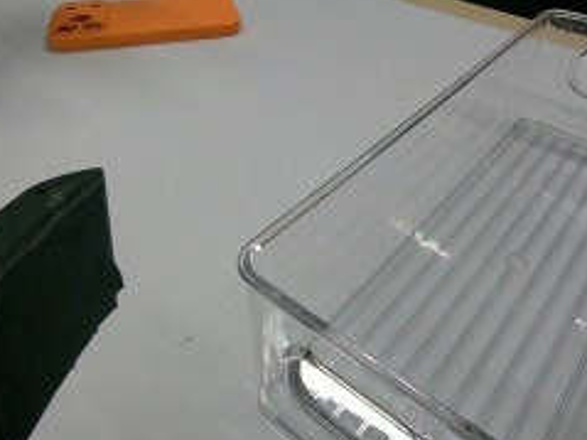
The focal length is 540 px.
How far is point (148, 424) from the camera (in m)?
0.183
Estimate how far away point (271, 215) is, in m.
0.269
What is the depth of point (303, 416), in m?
0.164
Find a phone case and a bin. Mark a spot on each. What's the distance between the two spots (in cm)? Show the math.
Phone case: at (143, 20), depth: about 43.4 cm
Bin: at (509, 232), depth: about 26.0 cm
Offset across the image: about 27.4 cm
Depth offset = 43.4 - 26.0 = 17.4 cm
Straight-line distance = sqrt(offset across the image^2 + depth offset^2) = sqrt(27.4^2 + 17.4^2) = 32.5 cm
